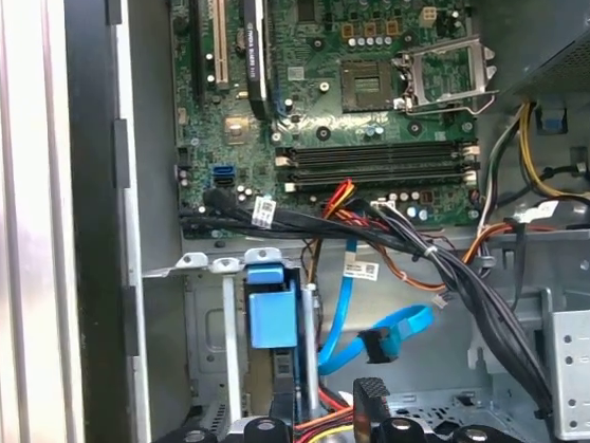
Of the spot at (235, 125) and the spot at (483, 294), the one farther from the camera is the spot at (235, 125).
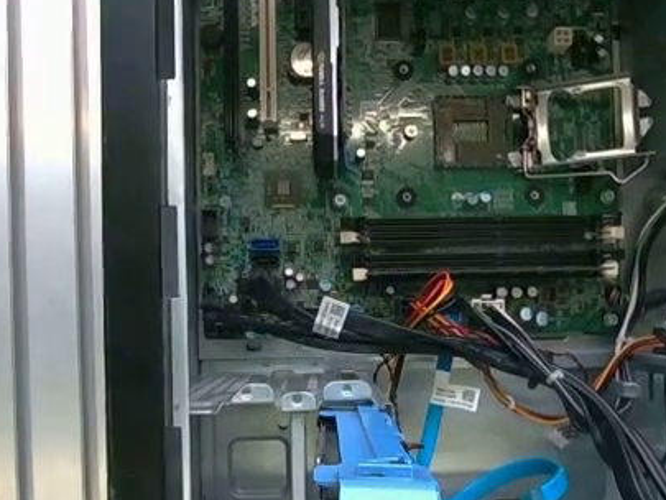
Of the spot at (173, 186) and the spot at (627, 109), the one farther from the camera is the spot at (627, 109).
